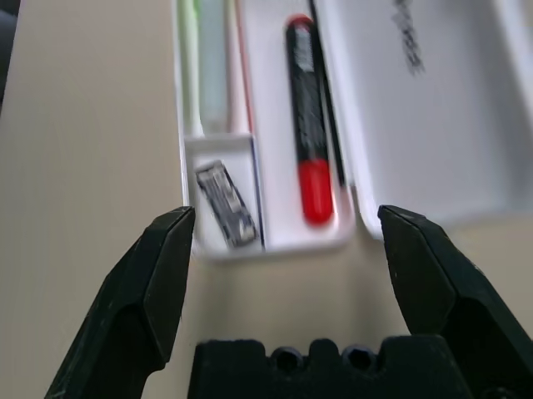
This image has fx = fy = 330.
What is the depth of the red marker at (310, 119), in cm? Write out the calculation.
Real size ≈ 1.5 cm
Edges: (294, 121), (323, 119)
Size in pixels = √((323 − 294)² + (121 − 119)²) = 29 px
Distance from the camera = focal length × real size ÷ size in pixels = 330 × 1.5 ÷ 29 = 17.1 cm
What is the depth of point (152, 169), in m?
0.170
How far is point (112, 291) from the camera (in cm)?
7.7
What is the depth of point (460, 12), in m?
0.200
